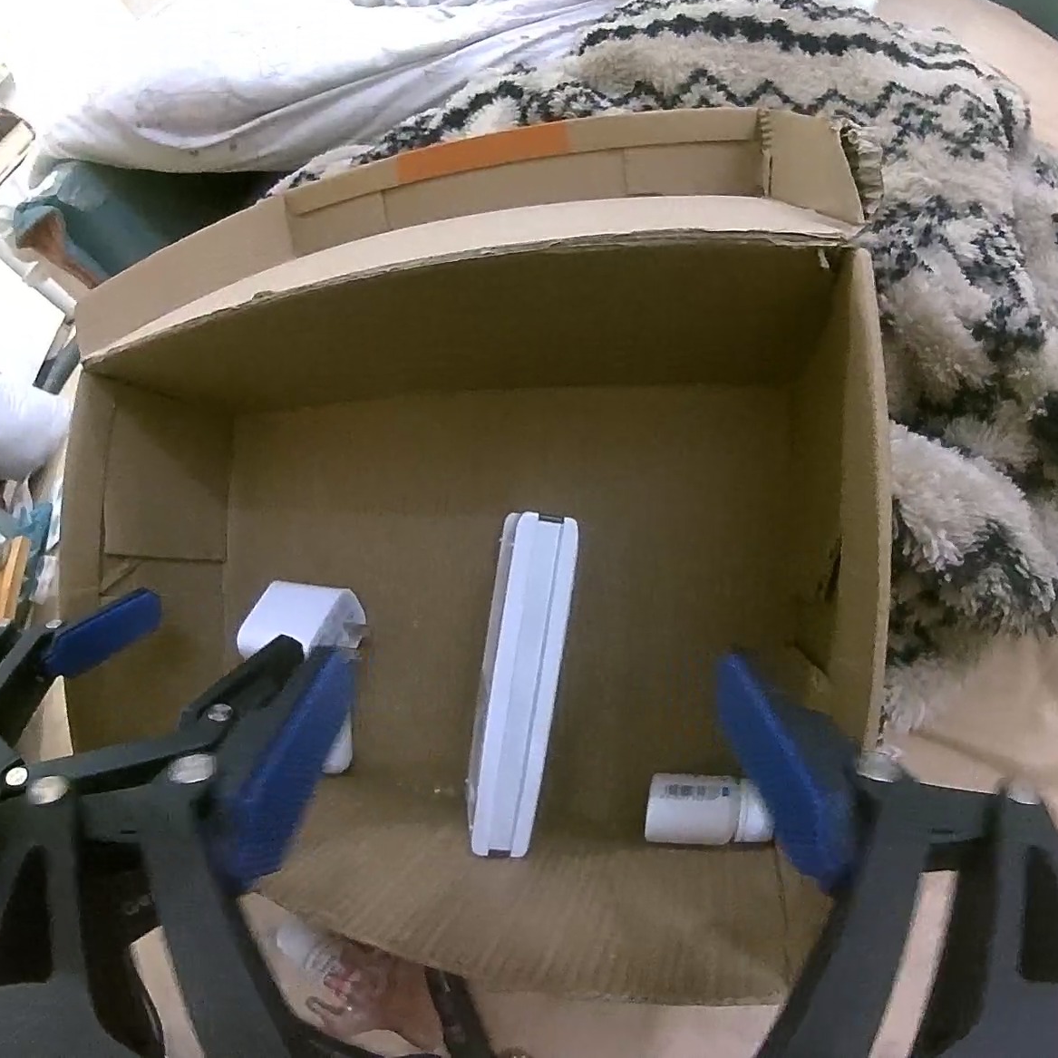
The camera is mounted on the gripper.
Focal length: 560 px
Operator: Would the remote make it through a 0.06 m-wide passage? Reply YES or NO.
Robot: YES
Operator: How far off is the remote from whoever took this picture?
Robot: 0.170 m
